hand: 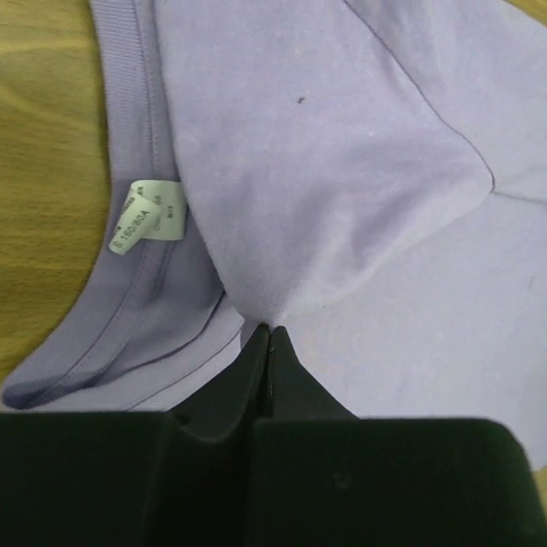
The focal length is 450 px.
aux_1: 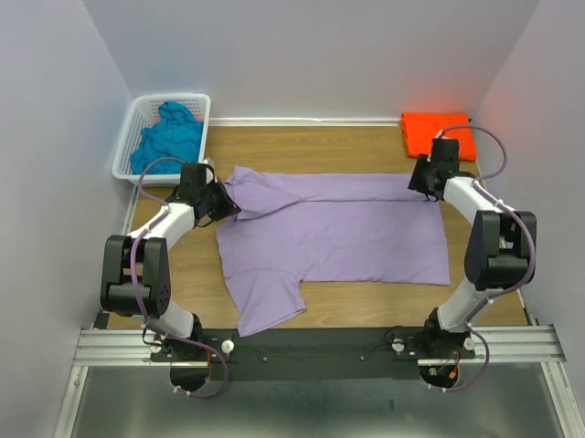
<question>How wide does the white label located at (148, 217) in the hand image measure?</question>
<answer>2.6 cm</answer>
